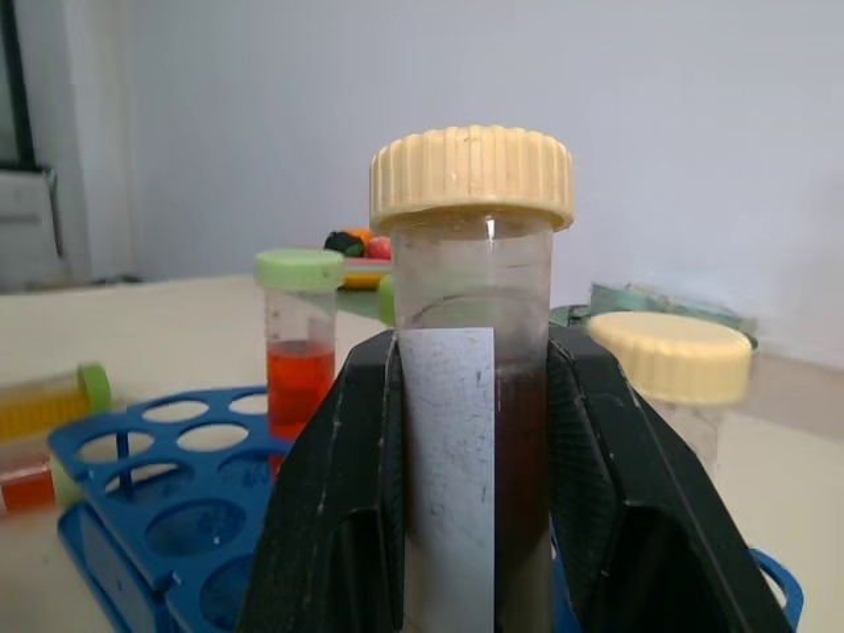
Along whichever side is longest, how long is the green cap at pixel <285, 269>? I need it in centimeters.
Approximately 3.6 centimeters.
